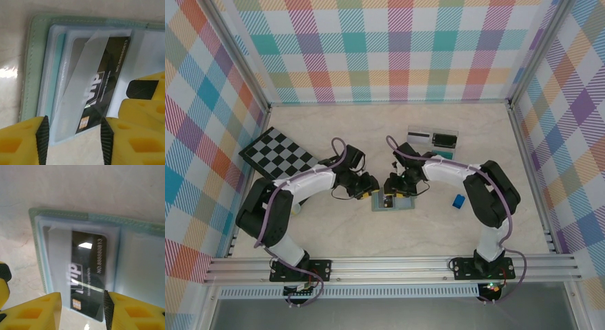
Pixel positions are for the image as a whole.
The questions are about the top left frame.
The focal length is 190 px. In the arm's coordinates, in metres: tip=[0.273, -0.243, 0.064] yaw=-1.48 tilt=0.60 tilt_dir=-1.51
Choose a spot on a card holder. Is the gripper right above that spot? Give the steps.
Card holder: pixel (31, 69)
Spot straight below the gripper: (42, 89)
Offset right in the picture ~ -0.003 m
Offset up in the picture ~ 0.013 m
Picture right, in the arm's axes = (cos(yaw), sin(yaw)) = (cos(-1.48), sin(-1.48)) = (0.091, -0.996)
Picture up, in the arm's axes = (-sin(yaw), cos(yaw)) = (0.996, 0.091)
Move = offset right * picture right + offset up * picture up = -0.003 * (0.091, -0.996) + 0.013 * (0.996, 0.091) = (0.013, 0.004) m
Goal = tip + move = (0.273, -0.243) + (0.013, 0.004) = (0.286, -0.239) m
Length of the move = sqrt(0.013**2 + 0.004**2) = 0.014 m
Lined up (within 0.02 m)? 0.014 < 0.02, so yes
